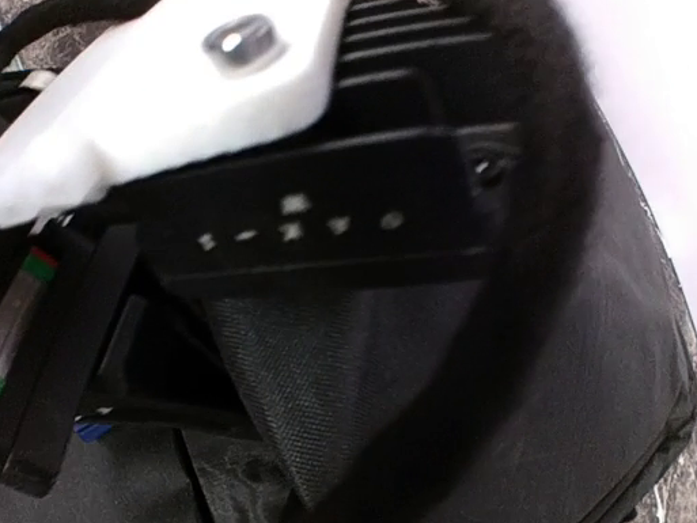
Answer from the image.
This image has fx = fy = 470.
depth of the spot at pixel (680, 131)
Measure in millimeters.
370 millimeters

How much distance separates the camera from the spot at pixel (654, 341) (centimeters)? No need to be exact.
21 centimeters

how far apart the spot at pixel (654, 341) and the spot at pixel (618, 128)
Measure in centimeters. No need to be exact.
32 centimeters

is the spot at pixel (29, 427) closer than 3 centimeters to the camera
No

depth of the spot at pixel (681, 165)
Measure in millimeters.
380 millimeters

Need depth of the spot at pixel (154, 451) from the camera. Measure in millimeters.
149 millimeters

